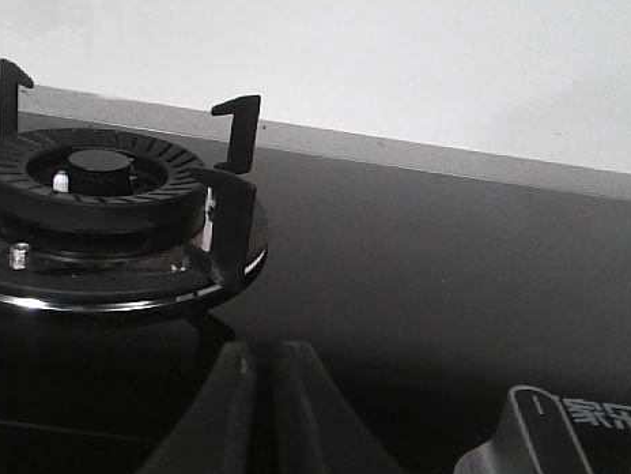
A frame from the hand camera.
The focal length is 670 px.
Q1. Give me the depth of the spot at pixel (42, 308). Give it in mm.
A1. 262

Q2. What's the camera's distance to the knob at (533, 459) in mm?
A2. 185

Q3. how far away is the spot at pixel (207, 469) from the camera in this shot
Give it in mm.
A3. 75

Q4. Determine the distance from the spot at pixel (207, 469) to the knob at (533, 459). Give it in mm.
A4. 134

Q5. Give me the range from the camera to the spot at pixel (41, 2). Give it in mm.
A5. 547

